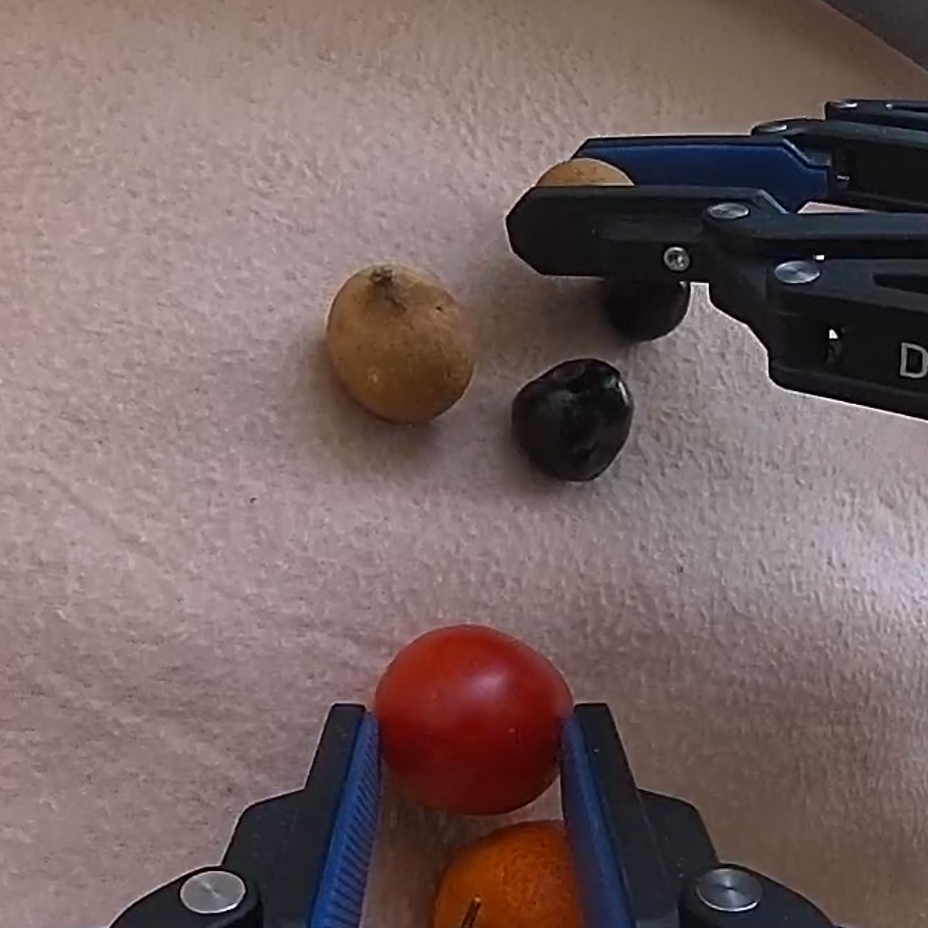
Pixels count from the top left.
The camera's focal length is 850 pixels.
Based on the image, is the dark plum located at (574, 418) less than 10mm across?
no
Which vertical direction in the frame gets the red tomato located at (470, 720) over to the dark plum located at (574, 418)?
up
